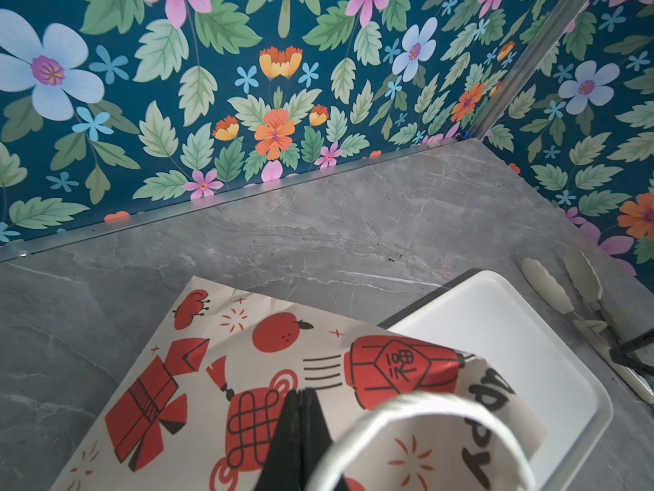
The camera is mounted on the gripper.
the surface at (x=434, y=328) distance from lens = 0.394 m
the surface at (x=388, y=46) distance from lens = 0.439 m
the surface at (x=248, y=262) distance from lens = 0.382 m
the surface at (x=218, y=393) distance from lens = 0.191 m
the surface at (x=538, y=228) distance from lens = 0.592 m
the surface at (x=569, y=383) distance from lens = 0.404 m
